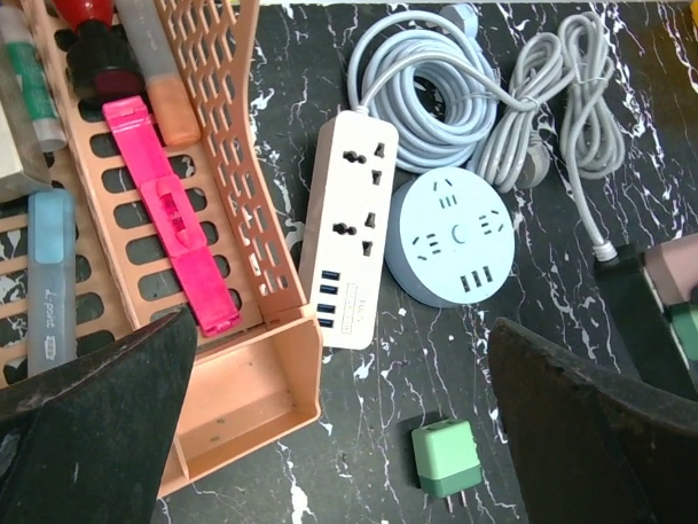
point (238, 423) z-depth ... 12.4 inches
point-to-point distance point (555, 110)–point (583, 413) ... 18.4 inches
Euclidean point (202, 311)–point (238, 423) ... 3.0 inches
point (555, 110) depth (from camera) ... 19.3 inches
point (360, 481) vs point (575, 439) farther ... Point (360, 481)
